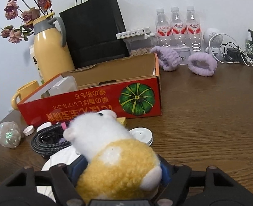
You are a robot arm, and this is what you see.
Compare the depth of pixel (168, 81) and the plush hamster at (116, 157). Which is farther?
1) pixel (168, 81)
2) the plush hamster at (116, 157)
1)
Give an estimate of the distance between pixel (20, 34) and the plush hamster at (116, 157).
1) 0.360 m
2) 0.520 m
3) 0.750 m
3)
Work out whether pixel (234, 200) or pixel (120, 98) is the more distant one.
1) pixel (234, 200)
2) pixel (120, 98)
2)
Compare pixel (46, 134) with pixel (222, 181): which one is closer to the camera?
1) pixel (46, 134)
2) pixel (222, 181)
2)
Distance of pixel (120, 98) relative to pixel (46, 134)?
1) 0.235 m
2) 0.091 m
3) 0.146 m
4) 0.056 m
3)
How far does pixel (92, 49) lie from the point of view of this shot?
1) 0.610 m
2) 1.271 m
1)
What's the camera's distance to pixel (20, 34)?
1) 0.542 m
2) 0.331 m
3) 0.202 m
1)
